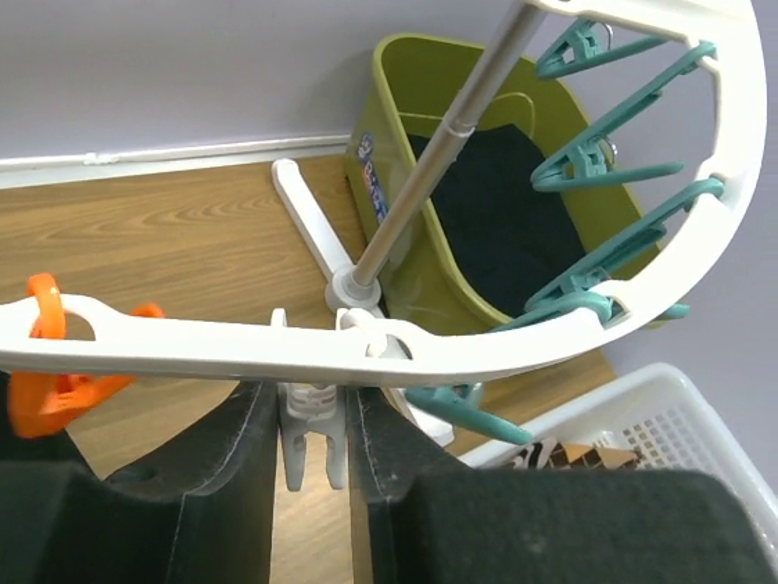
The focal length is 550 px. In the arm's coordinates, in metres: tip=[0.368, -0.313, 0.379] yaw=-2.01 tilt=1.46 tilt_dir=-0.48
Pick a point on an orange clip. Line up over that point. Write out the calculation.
Orange clip: pixel (50, 382)
Where the gripper would land: (180, 558)
Error right in the image ≈ -0.061 m
Error up in the image ≈ -0.019 m (as if seen from straight overhead; perspective puts the point's pixel above the landing spot)
Image right, in the arm's axes = (cos(yaw), sin(yaw)) = (cos(-2.01), sin(-2.01)) = (-0.425, -0.905)
Image up, in the arm's axes = (-sin(yaw), cos(yaw)) = (0.905, -0.425)
Move = error right · image right + error up · image up = -0.061 · (-0.425, -0.905) + (-0.019) · (0.905, -0.425) = (0.009, 0.063) m
New position = tip + move = (0.368, -0.313) + (0.009, 0.063) = (0.377, -0.250) m
Length of the move = √(0.009² + 0.063²) = 0.064 m
Lined up before the move (within 0.02 m)? 0.064 ≥ 0.02, so no
